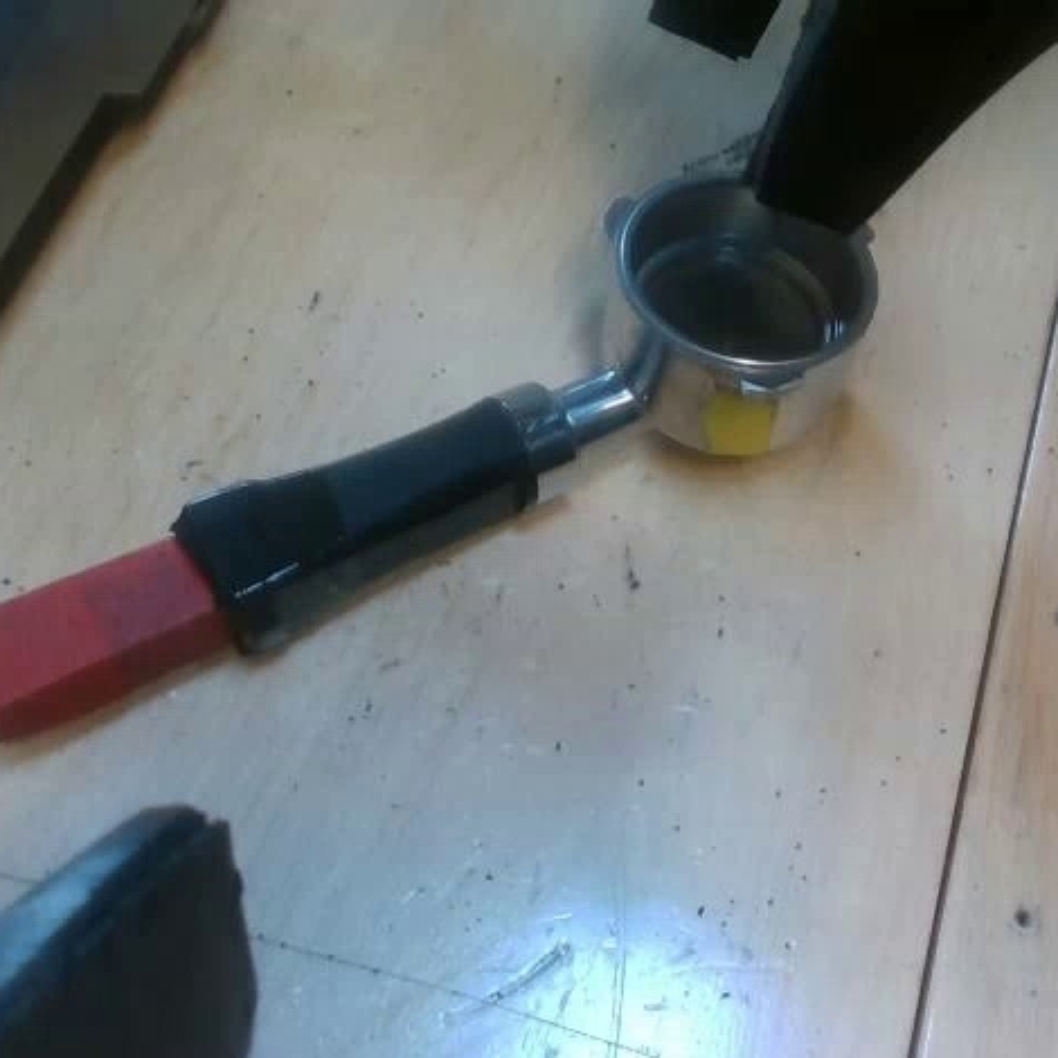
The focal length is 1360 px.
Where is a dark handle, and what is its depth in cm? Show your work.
Pixel: (289, 545)
Edges: (213, 585), (517, 418)
Size in pixels = √((517 - 213)² + (585 - 418)²) = 347 px
True size ≈ 7.1 cm
Depth = focal length × true size / size in pixels = 1360 × 7.1 / 347 = 27.8 cm
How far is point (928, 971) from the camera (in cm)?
27.3
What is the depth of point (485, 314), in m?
0.331
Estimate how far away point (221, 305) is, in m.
0.323
